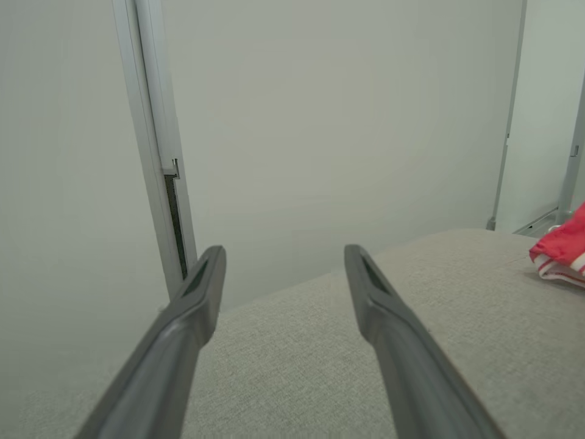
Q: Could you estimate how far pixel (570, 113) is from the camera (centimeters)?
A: Close to 117.1 cm.
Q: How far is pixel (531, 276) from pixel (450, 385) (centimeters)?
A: It comes to 38.8 cm.
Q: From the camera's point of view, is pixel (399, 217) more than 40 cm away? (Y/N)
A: Y.
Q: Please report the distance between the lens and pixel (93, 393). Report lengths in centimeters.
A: Estimated at 20.9 cm.
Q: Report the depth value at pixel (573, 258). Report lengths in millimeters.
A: I'd estimate 290 mm.
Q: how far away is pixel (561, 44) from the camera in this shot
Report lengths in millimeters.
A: I'd estimate 1035 mm.
